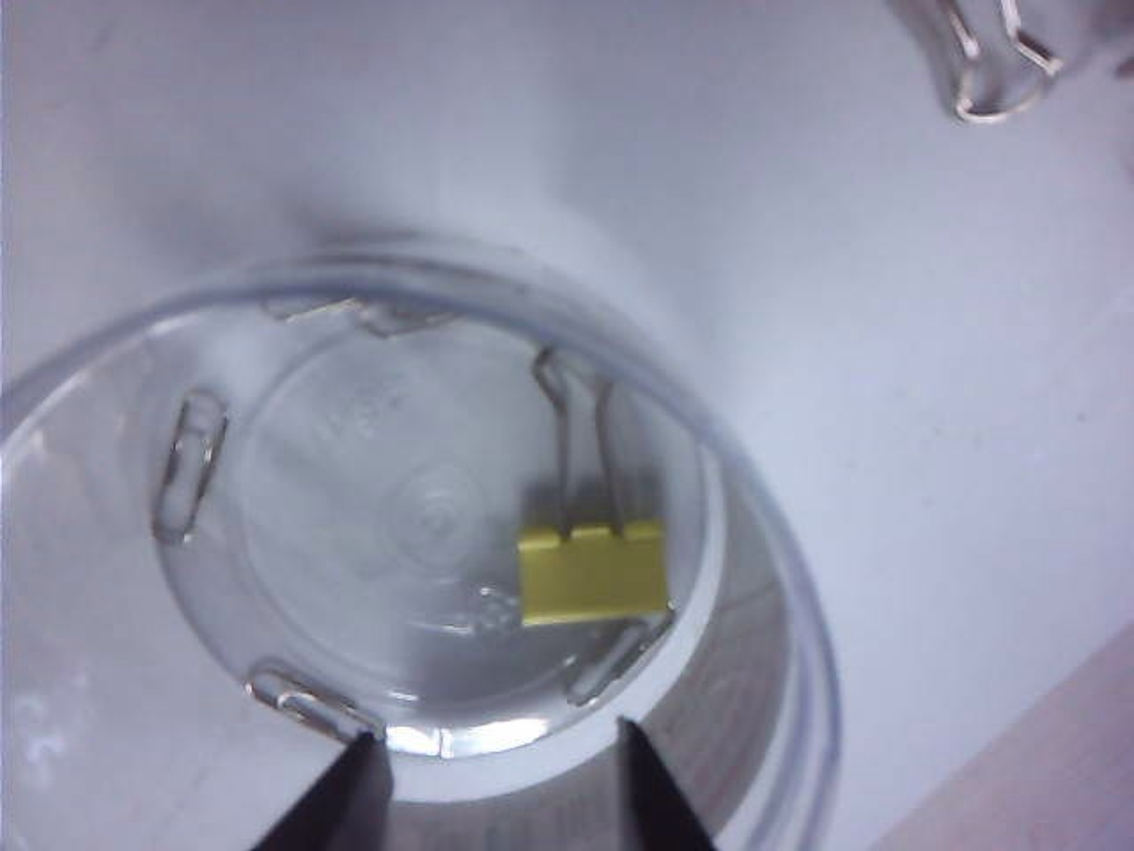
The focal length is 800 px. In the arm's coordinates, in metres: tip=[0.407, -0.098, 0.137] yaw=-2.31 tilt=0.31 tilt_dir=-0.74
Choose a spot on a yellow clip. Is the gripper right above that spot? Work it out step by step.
Yellow clip: pixel (596, 575)
Going straight down, the gripper lands at: (527, 603)
Error right in the picture ≈ 0.012 m
Error up in the picture ≈ 0.004 m
Picture right, in the arm's axes = (cos(yaw), sin(yaw)) = (cos(-2.31), sin(-2.31)) = (-0.674, -0.739)
Picture up, in the arm's axes = (-sin(yaw), cos(yaw)) = (0.739, -0.674)
Move = error right × picture right + error up × picture up = 0.012 × (-0.674, -0.739) + 0.004 × (0.739, -0.674) = (-0.005, -0.012) m
Target = tip + move = (0.407, -0.098) + (-0.005, -0.012) = (0.402, -0.110) m
Distance to move = √((-0.005)² + (-0.012)²) = 0.013 m
Lined up (within 0.02 m)? 0.013 < 0.02, so yes
